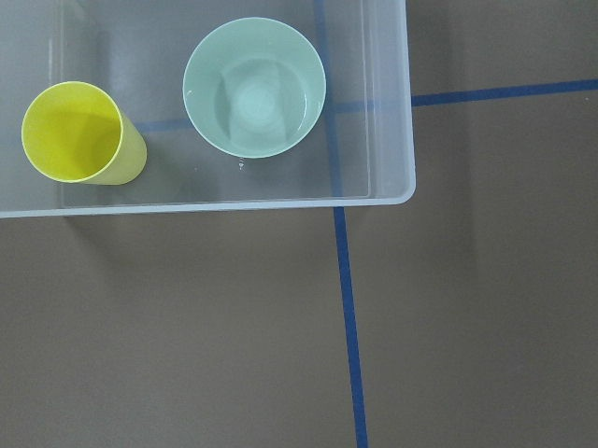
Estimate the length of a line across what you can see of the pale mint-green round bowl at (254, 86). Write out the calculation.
Real size: about 12.2 cm
Opposite edges: (182, 87), (325, 87)
Size in pixels = 325 - 182 = 143 px
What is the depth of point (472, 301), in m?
0.398
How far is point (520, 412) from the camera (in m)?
0.393
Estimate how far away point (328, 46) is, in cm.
41.2
